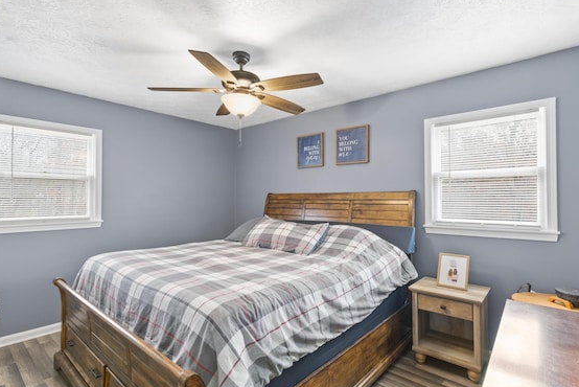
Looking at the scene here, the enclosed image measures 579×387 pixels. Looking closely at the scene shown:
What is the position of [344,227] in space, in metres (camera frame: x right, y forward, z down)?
(0.54, 3.07, 0.34)

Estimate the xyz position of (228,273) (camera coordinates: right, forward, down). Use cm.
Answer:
(-42, 214, 55)

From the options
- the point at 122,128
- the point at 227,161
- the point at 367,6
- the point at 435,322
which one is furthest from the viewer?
the point at 227,161

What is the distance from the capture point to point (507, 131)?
103 inches

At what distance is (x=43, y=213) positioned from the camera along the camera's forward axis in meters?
3.23

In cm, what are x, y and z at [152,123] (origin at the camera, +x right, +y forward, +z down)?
(-176, 405, -89)

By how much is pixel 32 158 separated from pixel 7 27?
1466mm

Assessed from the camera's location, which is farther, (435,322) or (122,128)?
(122,128)

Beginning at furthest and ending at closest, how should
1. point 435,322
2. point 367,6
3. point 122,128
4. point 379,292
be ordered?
point 122,128 > point 435,322 > point 379,292 > point 367,6

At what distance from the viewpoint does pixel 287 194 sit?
4.31 metres

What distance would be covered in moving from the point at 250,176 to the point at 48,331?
2.97 meters

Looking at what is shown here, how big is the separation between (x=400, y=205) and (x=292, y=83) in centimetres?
172

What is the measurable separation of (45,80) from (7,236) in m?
1.53

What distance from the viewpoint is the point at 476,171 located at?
2771 mm

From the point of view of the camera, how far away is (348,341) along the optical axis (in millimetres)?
2107

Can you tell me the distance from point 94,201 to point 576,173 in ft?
14.8

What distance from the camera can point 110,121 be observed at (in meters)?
3.68

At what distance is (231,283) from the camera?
1865 millimetres

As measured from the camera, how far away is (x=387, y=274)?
8.58ft

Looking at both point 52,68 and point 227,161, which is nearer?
point 52,68

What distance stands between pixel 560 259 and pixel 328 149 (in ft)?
8.07

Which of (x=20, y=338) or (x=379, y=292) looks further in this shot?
(x=20, y=338)

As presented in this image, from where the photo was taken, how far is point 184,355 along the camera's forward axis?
1.46 m
